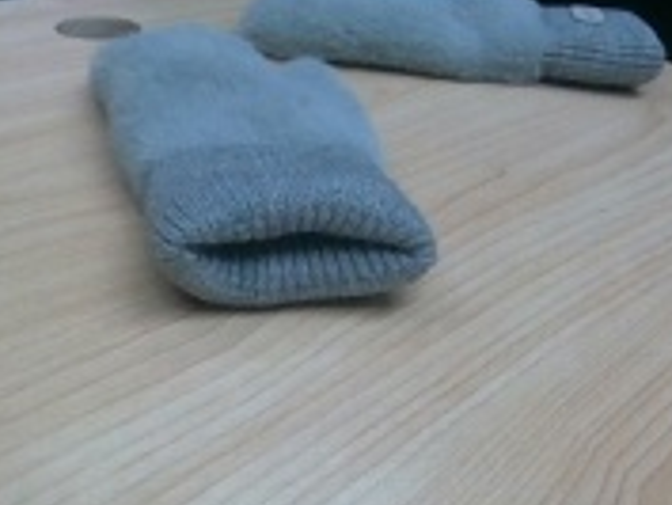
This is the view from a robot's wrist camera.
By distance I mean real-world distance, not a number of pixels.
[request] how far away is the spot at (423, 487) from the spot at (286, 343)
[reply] Best guess: 6.0 cm.
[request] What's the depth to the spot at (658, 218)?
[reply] The depth is 32.9 cm.
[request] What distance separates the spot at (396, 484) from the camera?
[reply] That's 18.9 cm.
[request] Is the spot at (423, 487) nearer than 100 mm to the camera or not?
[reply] no
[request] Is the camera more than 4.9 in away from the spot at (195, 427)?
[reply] yes
